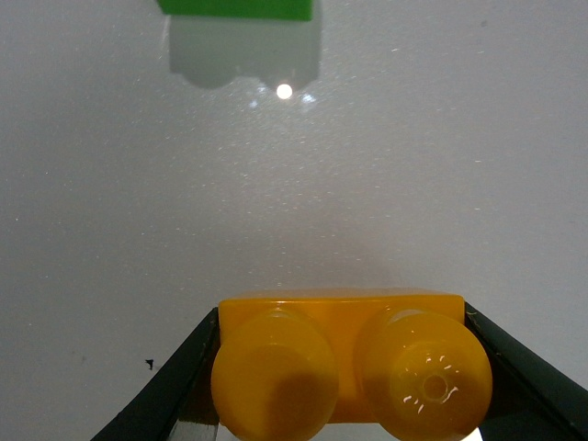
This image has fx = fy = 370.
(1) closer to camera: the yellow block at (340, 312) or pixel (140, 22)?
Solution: The yellow block at (340, 312).
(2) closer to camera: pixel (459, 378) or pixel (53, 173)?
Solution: Pixel (459, 378).
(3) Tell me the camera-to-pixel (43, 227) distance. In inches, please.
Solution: ~6.2 in.
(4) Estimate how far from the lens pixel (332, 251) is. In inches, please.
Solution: ~6.0 in.
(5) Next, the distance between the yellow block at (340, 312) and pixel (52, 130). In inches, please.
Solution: ~6.0 in.
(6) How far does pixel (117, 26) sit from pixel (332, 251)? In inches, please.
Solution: ~5.5 in.
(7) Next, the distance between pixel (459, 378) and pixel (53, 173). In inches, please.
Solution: ~6.7 in.
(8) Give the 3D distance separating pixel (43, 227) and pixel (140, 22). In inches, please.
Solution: ~4.0 in.
